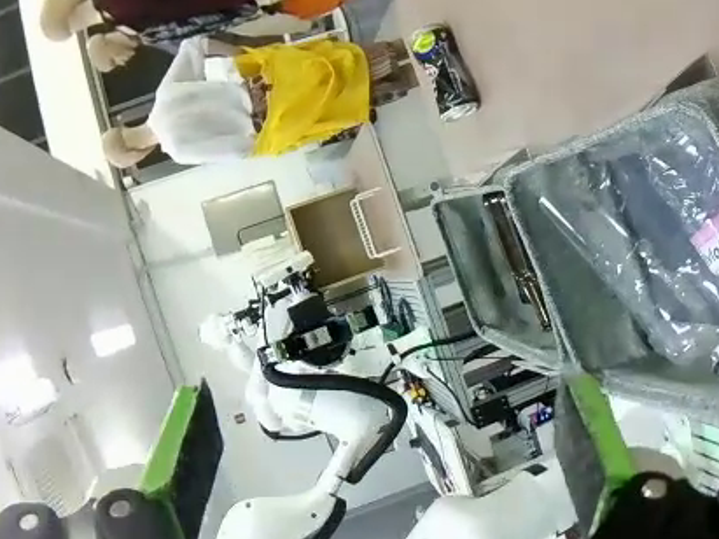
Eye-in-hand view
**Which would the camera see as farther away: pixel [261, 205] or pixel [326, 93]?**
Pixel [261, 205]

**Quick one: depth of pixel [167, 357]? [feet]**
About 17.6 feet

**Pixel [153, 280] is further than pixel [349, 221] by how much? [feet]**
About 9.9 feet

